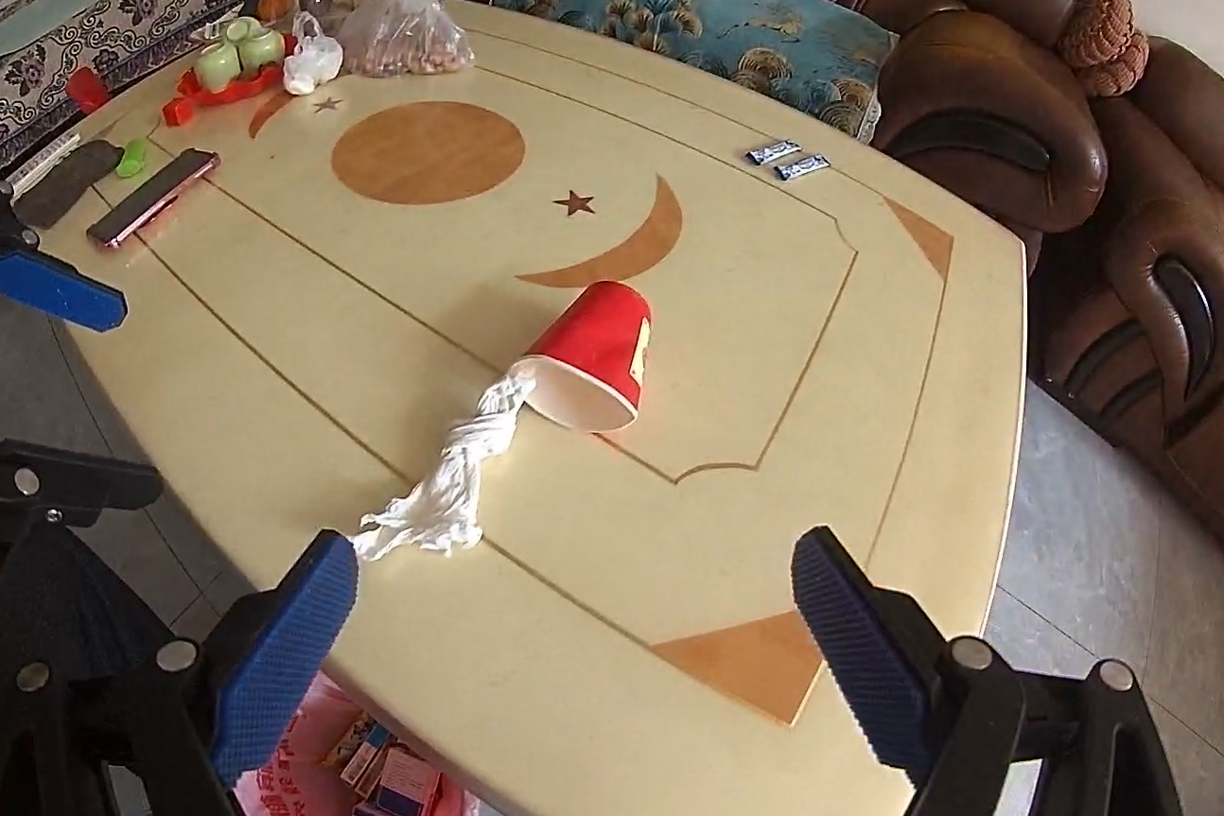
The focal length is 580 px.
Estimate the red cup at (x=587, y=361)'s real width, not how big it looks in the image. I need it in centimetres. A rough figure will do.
It measures about 7 cm.
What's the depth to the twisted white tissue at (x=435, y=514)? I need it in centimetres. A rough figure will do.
The twisted white tissue at (x=435, y=514) sits about 32 cm away.
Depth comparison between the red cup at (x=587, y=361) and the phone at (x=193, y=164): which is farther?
The phone, by depth.
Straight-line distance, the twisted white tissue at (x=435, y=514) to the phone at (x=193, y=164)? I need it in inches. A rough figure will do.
Just about 19 in.
